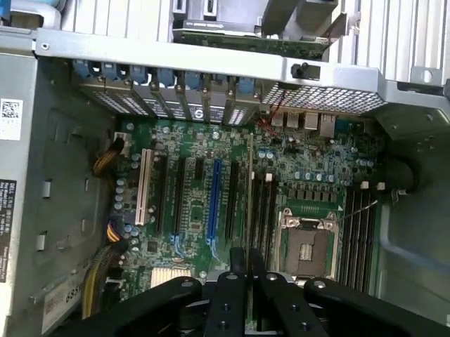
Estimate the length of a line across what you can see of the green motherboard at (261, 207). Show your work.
True size ≈ 27.6 cm
Edges: (112, 208), (344, 207)
Apparent size = √((344 - 112)² + (208 - 207)²) = 232 px
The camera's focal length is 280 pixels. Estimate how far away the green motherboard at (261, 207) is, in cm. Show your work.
Distance = focal length × true size / apparent size = 280 × 27.6 / 232 = 33.3 cm
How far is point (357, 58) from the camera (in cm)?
36.4
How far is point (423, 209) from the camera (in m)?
0.28
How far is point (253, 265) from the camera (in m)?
0.12
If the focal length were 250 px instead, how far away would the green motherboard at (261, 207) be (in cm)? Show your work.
Distance = focal length × true size / apparent size = 250 × 27.6 / 232 = 29.7 cm
